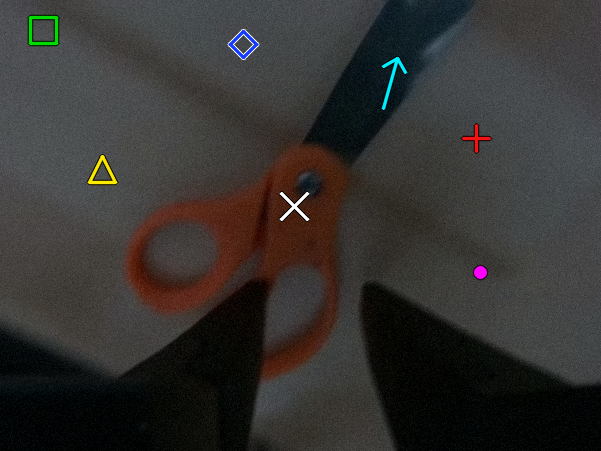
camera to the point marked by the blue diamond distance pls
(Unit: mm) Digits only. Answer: 81
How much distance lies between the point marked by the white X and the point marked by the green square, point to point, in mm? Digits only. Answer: 63
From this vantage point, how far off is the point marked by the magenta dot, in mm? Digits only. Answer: 104
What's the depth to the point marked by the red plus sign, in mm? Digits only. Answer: 89
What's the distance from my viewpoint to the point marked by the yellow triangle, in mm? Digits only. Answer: 92
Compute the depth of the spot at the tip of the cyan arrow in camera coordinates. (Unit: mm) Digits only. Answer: 82
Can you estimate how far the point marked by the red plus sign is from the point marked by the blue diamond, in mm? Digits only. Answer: 53
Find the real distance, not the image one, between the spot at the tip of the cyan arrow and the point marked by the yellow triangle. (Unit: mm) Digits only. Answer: 69
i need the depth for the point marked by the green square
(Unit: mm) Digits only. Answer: 79
